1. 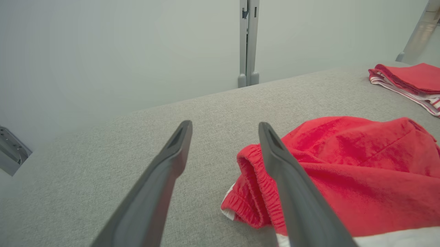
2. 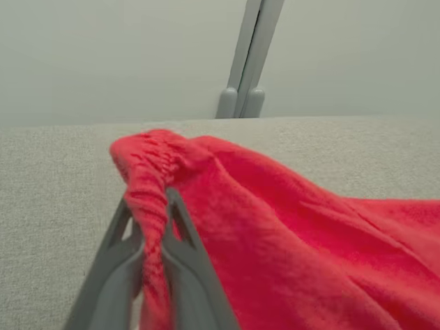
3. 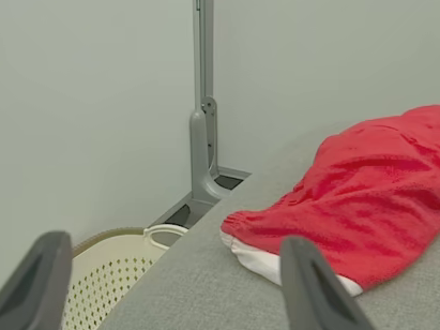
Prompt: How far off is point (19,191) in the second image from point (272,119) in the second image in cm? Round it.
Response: 33 cm

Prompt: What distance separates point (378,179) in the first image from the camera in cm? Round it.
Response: 14 cm

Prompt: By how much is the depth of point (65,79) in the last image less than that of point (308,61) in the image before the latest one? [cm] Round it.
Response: 15 cm

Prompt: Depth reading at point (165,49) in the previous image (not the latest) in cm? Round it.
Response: 69 cm

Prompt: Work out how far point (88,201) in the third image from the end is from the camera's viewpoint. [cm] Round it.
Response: 21 cm

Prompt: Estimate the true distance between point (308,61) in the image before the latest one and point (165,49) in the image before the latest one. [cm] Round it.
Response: 34 cm

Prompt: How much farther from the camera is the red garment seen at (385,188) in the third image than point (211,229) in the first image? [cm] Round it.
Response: 18 cm

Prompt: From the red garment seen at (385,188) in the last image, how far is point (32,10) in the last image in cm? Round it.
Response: 47 cm

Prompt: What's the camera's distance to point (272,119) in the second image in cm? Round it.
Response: 47 cm

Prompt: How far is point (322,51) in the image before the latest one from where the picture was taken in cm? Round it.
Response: 83 cm

